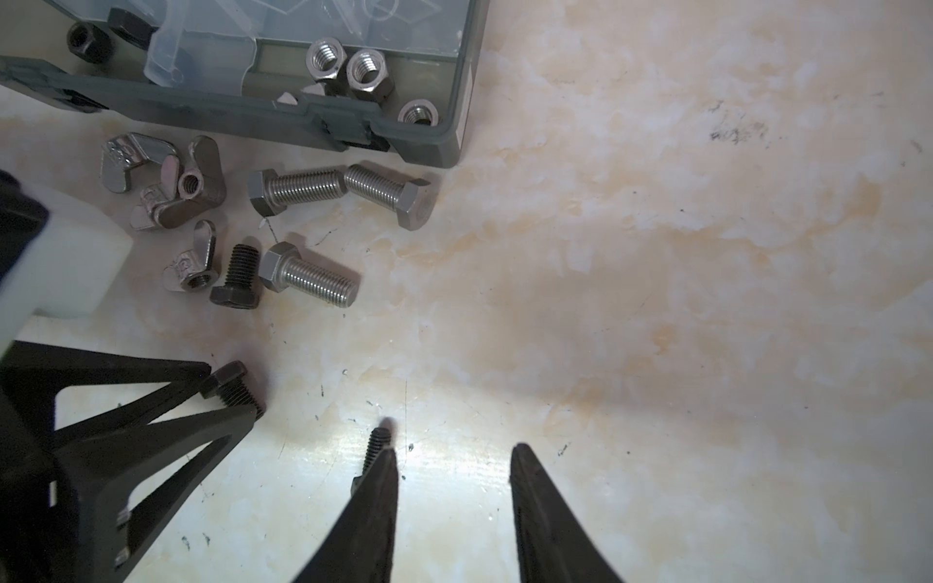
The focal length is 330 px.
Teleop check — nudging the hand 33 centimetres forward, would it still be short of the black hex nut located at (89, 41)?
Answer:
no
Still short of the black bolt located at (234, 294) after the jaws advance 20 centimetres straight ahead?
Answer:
no
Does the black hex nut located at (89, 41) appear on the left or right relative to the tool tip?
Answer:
left
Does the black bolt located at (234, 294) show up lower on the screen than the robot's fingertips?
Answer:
no
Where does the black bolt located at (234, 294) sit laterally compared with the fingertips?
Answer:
13 centimetres to the left
